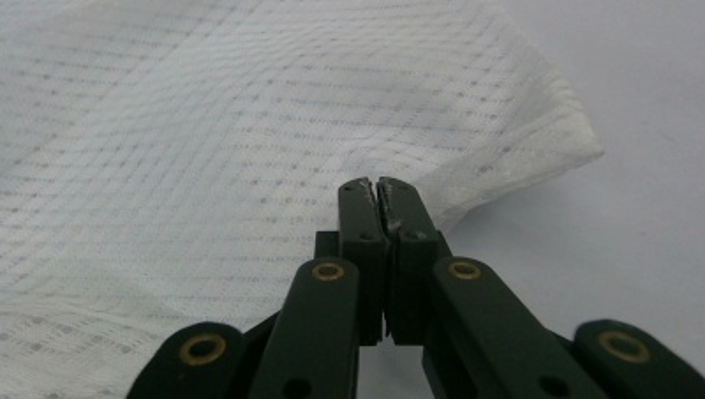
### Distance of the point at (295, 129) relative to the point at (415, 89)? (in centimeters) Tell me briefly.
3.9 cm or so.

### Is it the case that the point at (415, 89) is closer to the camera than the point at (423, 313)? Answer yes or no.
No

### Quick one: depth of the point at (411, 168)? (in centimeters) Tell me briefly.
10.8 cm or so.

### How far does the camera sit from the point at (295, 129)? (in centimeters) Tell me briefly.
Close to 12.0 cm.

### What's the camera depth reading for the point at (371, 196)? (in centimeters) Answer in a sentence.
That's 9.1 cm.

### If I'm looking through this camera, how far away is the point at (69, 191)? (in centimeters) Tell me briefly.
Somewhere near 12.8 cm.

### Tell me the distance from the viewpoint to the point at (330, 147). (in centimeters) Tell me briefly.
About 11.7 cm.

